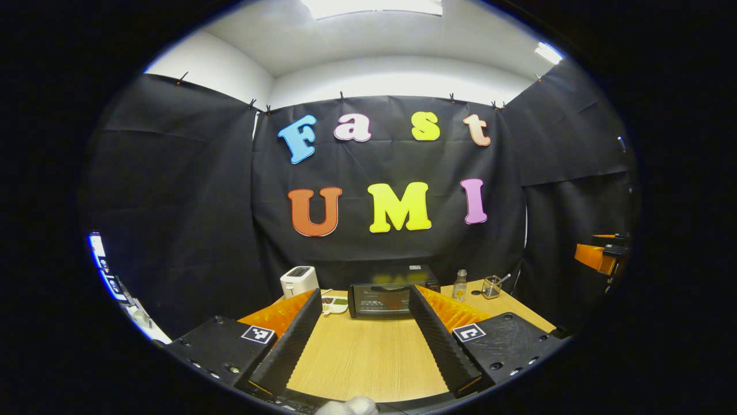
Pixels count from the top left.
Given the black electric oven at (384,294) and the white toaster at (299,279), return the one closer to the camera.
The black electric oven.
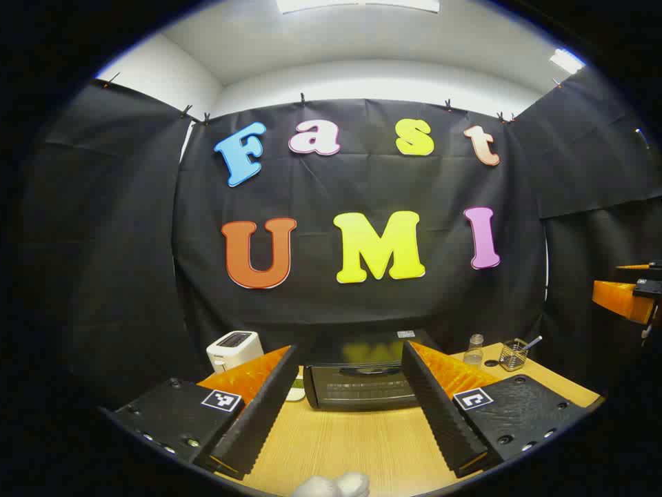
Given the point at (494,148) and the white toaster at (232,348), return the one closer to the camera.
The white toaster at (232,348).
